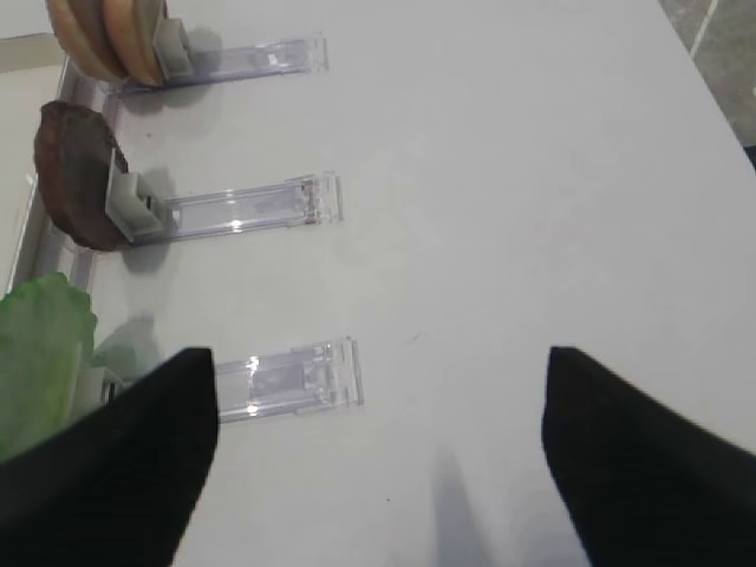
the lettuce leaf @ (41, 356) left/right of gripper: left
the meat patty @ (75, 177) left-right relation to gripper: left
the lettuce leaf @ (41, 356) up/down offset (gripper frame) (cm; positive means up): -6.0
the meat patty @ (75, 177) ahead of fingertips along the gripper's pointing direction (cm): 19.1
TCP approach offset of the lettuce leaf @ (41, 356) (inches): 4.5
